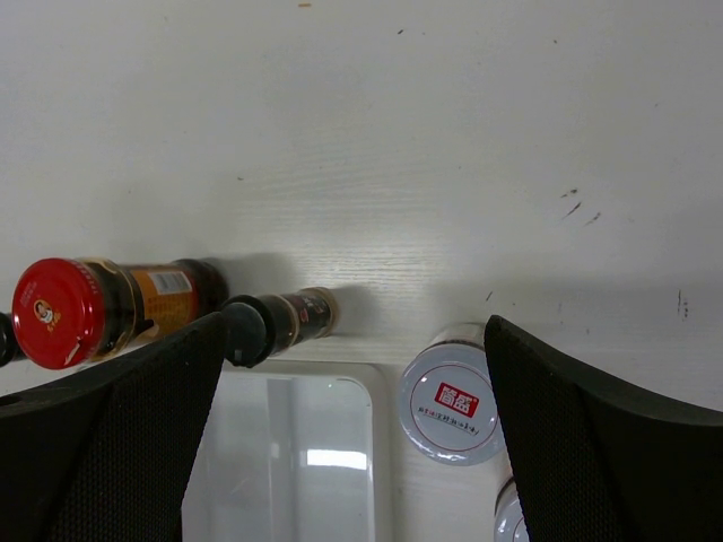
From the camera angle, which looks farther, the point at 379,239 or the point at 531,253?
the point at 379,239

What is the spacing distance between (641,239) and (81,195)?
474 millimetres

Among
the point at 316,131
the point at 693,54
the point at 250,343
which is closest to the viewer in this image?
the point at 250,343

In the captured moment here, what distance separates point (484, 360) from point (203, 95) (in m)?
0.321

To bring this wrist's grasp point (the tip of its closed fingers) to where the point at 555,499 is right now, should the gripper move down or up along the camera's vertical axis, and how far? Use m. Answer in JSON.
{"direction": "down", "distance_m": 0.029}

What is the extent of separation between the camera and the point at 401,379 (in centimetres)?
23.4

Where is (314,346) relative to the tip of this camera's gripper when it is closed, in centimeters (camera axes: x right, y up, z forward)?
(-3.9, -4.3, 20.1)

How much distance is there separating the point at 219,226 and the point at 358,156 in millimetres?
134

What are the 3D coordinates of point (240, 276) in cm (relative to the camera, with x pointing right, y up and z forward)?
(-11.0, -0.7, 37.0)

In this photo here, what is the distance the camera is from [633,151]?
283mm

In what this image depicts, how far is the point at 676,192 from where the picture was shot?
27.6cm

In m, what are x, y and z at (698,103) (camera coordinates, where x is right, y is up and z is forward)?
(0.203, 0.102, 0.272)

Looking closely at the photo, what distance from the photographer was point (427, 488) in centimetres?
32.4

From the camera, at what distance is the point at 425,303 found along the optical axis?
324 millimetres

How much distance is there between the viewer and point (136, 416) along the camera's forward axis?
0.093 m

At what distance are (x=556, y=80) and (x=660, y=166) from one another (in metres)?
0.087

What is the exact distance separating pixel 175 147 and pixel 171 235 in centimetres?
7.8

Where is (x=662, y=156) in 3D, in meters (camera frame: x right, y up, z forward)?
(0.184, 0.071, 0.278)

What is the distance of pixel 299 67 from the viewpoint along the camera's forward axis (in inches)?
13.87

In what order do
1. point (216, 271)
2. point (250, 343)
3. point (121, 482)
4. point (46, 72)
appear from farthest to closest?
1. point (46, 72)
2. point (216, 271)
3. point (250, 343)
4. point (121, 482)

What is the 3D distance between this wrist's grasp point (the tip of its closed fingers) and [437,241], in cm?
18.4

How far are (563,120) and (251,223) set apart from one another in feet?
0.808

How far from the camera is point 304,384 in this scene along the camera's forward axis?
13.71 inches

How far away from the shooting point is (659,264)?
27.9 cm

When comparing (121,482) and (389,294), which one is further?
(389,294)

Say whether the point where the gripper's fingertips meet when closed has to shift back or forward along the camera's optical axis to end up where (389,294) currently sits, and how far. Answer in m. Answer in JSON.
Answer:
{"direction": "forward", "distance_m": 0.182}

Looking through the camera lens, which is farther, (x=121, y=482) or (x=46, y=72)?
(x=46, y=72)
